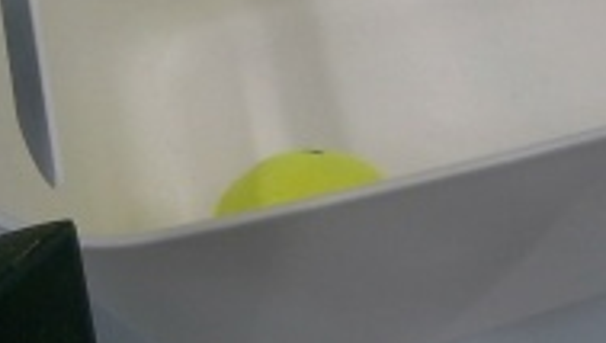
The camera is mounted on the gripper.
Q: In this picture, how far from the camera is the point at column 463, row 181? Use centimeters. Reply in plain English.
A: The point at column 463, row 181 has a depth from the camera of 11.1 cm.
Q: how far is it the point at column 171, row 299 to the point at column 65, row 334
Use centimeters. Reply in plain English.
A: The Euclidean distance from the point at column 171, row 299 to the point at column 65, row 334 measures 5.0 cm.
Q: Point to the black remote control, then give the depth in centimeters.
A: I don't see any black remote control in this image.
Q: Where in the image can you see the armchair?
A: I don't see any armchair in this image.
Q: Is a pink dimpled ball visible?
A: No
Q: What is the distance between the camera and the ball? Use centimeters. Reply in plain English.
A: The ball has a depth from the camera of 21.4 cm.
